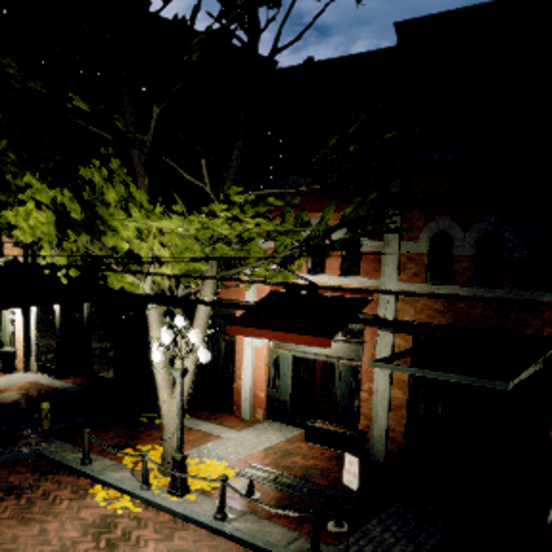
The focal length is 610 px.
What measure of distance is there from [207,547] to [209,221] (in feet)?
18.4

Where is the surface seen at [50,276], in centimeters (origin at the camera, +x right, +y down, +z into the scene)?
(-714, 7, 1861)

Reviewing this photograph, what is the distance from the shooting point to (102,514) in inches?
439

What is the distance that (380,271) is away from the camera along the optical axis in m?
15.3

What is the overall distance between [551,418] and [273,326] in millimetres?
6124

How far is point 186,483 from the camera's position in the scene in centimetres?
1200

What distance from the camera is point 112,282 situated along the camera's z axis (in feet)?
43.7

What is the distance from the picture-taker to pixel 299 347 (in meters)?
16.8

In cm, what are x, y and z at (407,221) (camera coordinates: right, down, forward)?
(281, -112, 1438)

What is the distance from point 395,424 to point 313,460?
2.11m

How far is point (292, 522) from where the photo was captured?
36.8 ft

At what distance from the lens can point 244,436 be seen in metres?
15.9

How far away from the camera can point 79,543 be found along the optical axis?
10.0 metres

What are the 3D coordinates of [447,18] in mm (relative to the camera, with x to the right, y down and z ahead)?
(3299, -5062, 13467)

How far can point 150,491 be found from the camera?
474 inches
